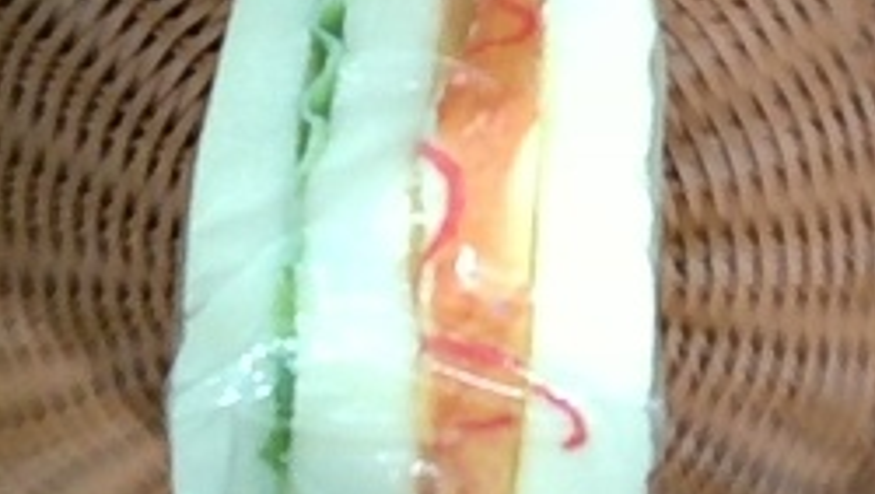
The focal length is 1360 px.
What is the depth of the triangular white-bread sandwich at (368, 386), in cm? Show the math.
Actual size: about 4.8 cm
Endpoints: (173, 384), (652, 390)
Size in pixels = sqrt((652 - 173)^2 + (390 - 384)^2) = 479 px
Distance = focal length * actual size / size in pixels = 1360 * 4.8 / 479 = 13.6 cm
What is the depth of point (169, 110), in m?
0.272
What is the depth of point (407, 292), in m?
0.136
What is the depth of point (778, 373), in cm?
27.9
